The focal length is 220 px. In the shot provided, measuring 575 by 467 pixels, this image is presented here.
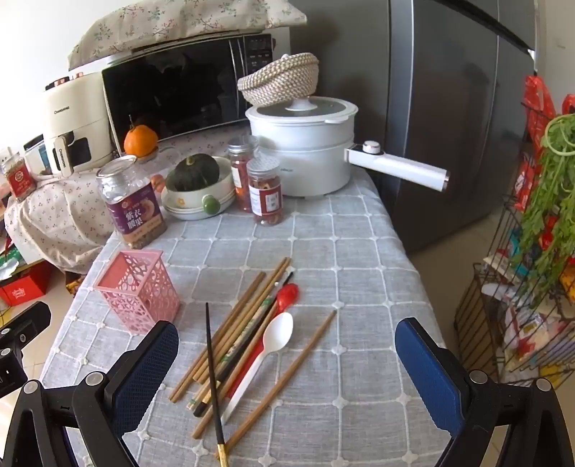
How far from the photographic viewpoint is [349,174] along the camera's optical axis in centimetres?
52.5

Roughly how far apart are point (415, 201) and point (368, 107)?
0.32 m

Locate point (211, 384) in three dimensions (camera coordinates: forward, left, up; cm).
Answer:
(22.5, 8.7, -16.3)

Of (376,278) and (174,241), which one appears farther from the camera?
(174,241)

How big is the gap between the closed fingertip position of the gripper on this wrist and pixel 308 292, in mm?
218

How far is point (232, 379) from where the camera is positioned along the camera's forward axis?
0.24 metres

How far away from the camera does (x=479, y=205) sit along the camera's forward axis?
0.89 metres

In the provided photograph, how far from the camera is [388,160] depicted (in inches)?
17.01

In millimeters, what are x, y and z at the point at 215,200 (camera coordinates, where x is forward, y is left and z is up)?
(447, 141, 81)

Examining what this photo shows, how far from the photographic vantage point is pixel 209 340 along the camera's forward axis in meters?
0.27

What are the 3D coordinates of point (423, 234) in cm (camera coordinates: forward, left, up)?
(78.1, -50.9, 2.8)

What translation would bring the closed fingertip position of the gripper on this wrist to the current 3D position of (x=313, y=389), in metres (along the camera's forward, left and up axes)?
(0.101, -0.029, -0.130)

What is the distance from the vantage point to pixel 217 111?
575mm

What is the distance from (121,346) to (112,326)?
0.05 metres

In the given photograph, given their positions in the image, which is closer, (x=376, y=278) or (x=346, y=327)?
(x=346, y=327)

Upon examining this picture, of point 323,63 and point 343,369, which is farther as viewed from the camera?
point 323,63

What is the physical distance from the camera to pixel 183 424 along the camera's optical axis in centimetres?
19.4

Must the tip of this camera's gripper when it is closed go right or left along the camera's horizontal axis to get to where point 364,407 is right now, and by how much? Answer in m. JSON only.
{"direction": "right", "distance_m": 0.084}

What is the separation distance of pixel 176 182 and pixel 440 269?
949 mm

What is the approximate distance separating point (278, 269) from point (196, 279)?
0.14 metres

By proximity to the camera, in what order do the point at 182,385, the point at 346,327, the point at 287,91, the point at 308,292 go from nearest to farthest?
the point at 182,385
the point at 346,327
the point at 308,292
the point at 287,91

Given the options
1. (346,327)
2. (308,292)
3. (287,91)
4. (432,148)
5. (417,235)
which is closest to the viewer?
(346,327)

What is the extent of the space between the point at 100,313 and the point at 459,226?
129.8 centimetres

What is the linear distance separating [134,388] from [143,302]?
204mm

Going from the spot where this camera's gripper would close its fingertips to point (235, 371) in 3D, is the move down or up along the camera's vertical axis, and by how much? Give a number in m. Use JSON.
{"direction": "down", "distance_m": 0.116}

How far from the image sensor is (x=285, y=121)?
404mm

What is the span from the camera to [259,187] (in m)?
0.41
